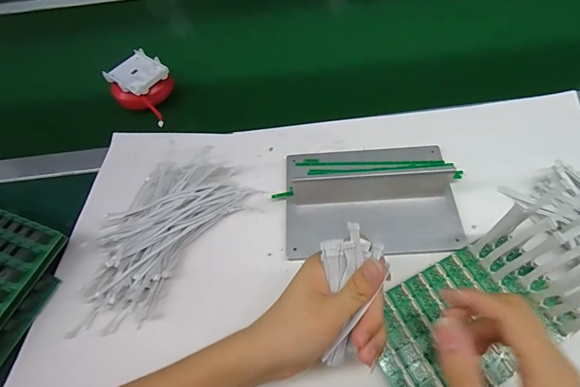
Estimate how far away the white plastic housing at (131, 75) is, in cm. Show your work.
Edge pixels: (102, 74), (169, 70)
True size ≈ 9.4 cm
Apparent size = √((169 − 102)² + (74 − 70)²) = 67 px
Focal length ≈ 330 px
Distance from the camera = focal length × true size ÷ apparent size = 330 × 9.4 ÷ 67 = 46.3 cm
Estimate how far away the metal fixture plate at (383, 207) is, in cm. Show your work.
Edge pixels: (285, 208), (453, 197)
True size ≈ 19.5 cm
Apparent size = √((453 − 285)² + (208 − 197)²) = 168 px
Distance from the camera = focal length × true size ÷ apparent size = 330 × 19.5 ÷ 168 = 38.3 cm
